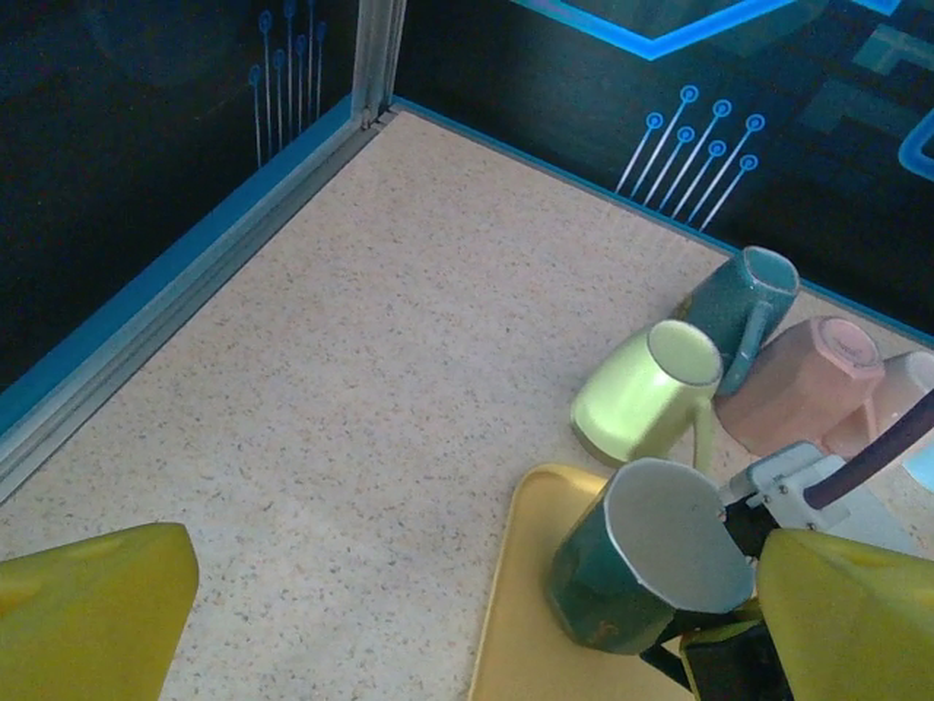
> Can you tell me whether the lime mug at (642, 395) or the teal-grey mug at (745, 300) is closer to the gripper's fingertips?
lime mug
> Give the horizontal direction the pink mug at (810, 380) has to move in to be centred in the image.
left
